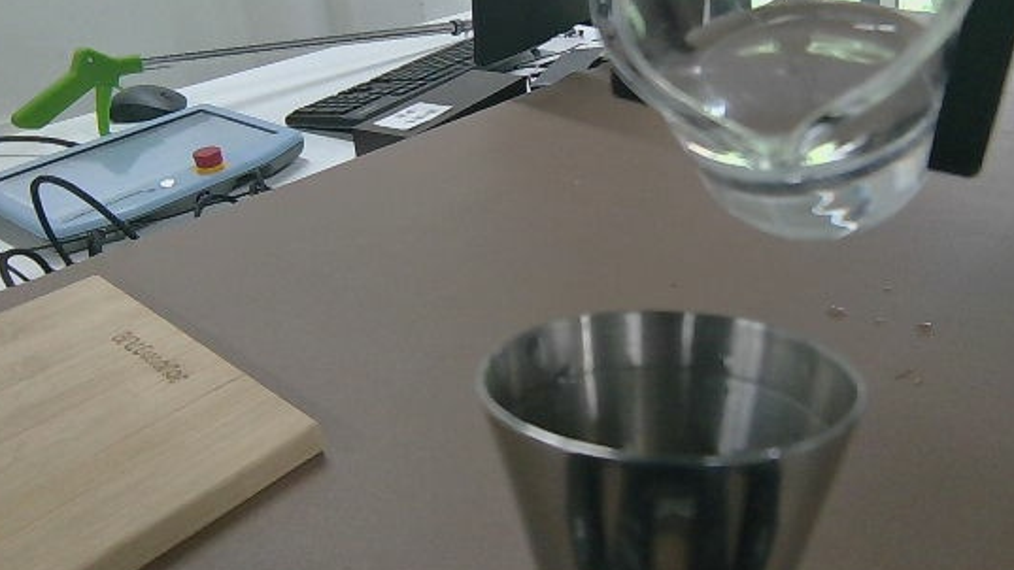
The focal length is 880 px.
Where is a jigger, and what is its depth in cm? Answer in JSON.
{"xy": [673, 442], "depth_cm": 12.4}
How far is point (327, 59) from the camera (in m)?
1.44
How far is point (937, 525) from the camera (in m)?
0.36
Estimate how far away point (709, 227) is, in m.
0.61
